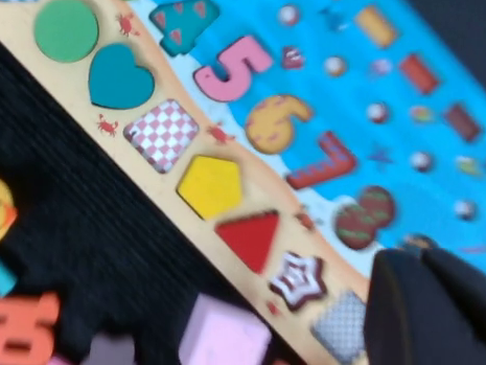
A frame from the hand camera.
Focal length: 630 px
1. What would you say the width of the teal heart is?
1.4 inches
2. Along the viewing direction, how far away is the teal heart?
13.6 inches
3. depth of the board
13.9 inches
